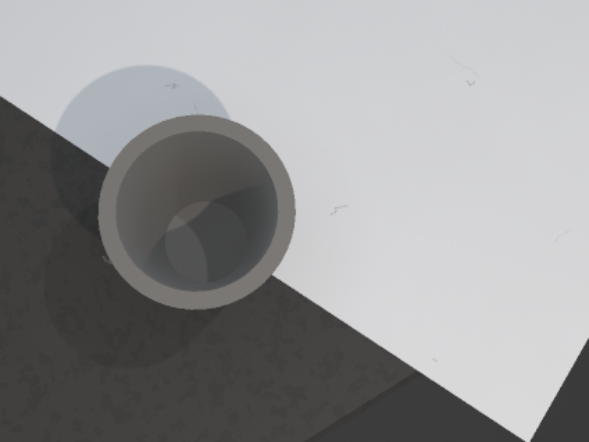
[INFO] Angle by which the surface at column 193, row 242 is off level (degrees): 0 deg
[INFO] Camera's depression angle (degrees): 80 deg
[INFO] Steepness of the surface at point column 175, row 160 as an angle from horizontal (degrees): 81 deg
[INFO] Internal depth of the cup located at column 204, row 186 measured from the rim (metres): 0.06 meters
